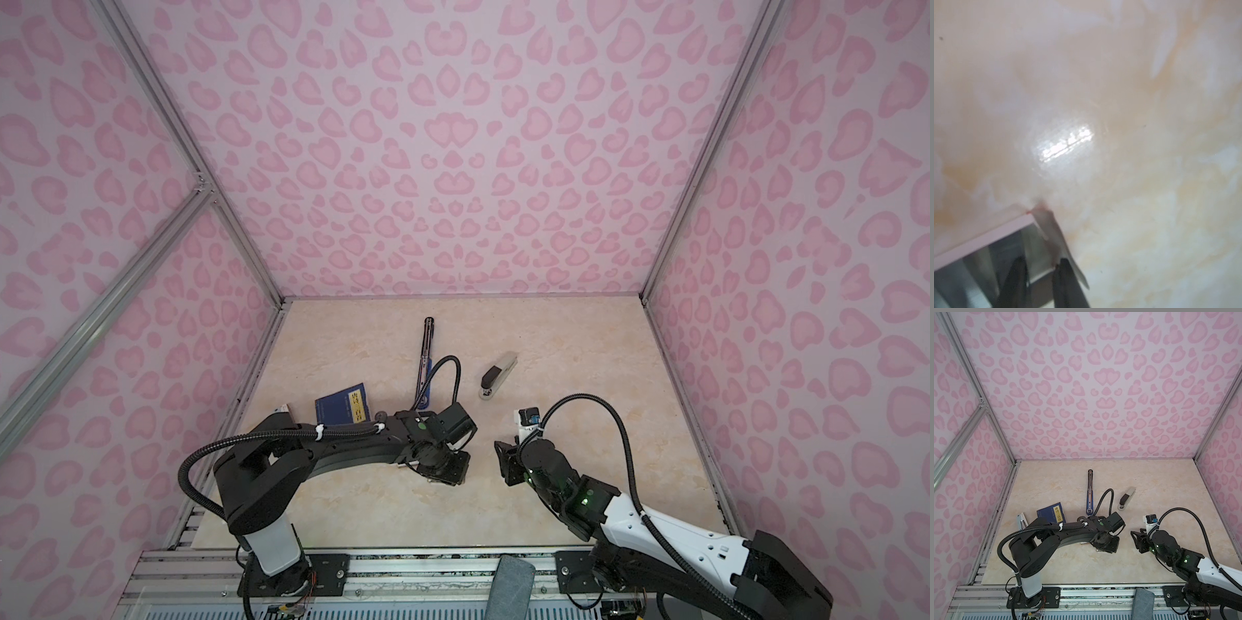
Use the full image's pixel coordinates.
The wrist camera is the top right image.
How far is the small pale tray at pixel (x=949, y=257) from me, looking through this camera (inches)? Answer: 3.1 inches
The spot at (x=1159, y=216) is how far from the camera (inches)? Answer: 4.8 inches
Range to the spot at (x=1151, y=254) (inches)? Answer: 5.1 inches
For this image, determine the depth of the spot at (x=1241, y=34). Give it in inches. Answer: 4.1 inches
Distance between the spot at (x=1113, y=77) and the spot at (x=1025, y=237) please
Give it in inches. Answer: 2.6 inches
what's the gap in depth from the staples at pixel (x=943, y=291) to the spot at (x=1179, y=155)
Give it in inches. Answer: 1.3 inches
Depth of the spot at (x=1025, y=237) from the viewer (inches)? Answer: 3.5 inches
